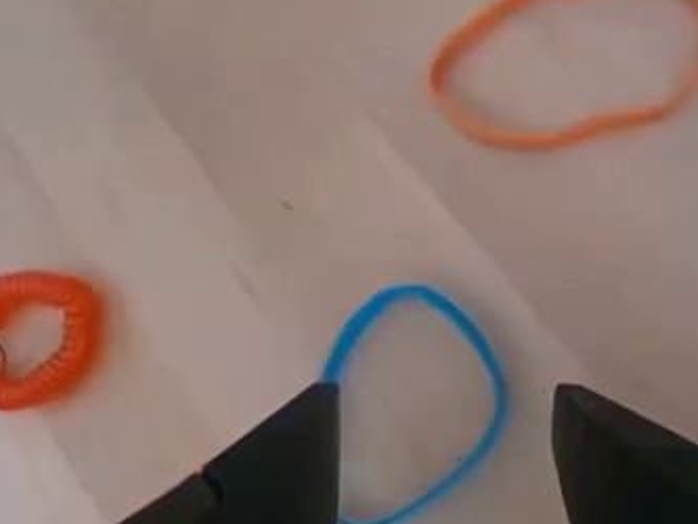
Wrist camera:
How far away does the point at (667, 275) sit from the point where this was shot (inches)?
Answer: Around 6.3 inches.
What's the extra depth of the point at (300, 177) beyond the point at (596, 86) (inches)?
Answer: Around 1.0 inches.
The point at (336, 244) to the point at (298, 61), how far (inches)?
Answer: Around 2.2 inches.
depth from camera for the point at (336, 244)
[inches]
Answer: Around 7.6 inches.
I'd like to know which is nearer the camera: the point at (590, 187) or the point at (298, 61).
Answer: The point at (590, 187).
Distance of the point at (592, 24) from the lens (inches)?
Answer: Around 6.8 inches.
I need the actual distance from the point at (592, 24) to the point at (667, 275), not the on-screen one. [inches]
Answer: Around 2.6 inches.
